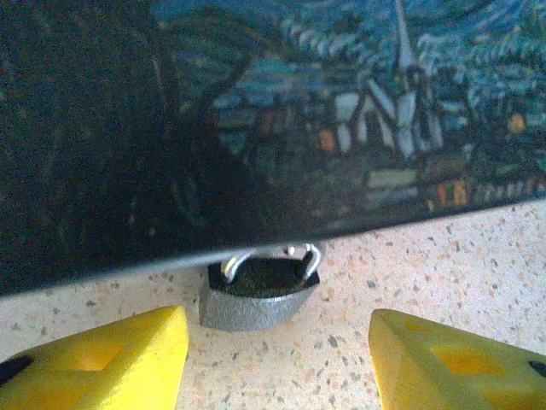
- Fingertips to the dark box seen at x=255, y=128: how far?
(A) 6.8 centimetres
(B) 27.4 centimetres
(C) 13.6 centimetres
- A
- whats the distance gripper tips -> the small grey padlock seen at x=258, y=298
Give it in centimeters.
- 1.3 centimetres
